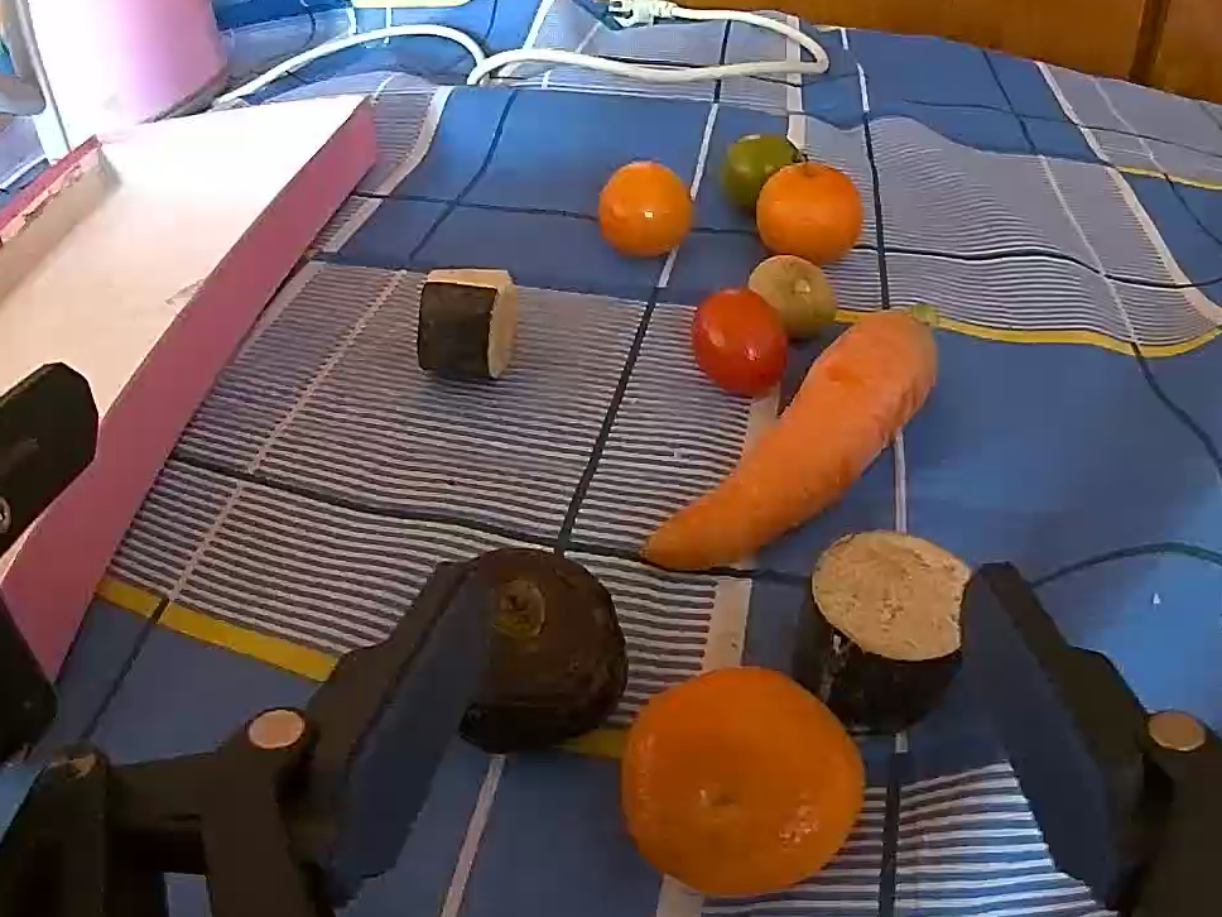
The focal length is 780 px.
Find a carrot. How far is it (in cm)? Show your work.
Pixel: (876, 374)
Opposite edges: (771, 427), (843, 494)
Size in pixels = sqrt((843 - 771)^2 + (494 - 427)^2) = 98 px
True size ≈ 2.4 cm
Distance = focal length * true size / size in pixels = 780 * 2.4 / 98 = 19.1 cm
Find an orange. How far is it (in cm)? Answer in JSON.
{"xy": [742, 779], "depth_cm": 10.7}
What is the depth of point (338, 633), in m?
0.15
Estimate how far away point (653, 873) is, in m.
0.12
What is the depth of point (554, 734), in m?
0.13
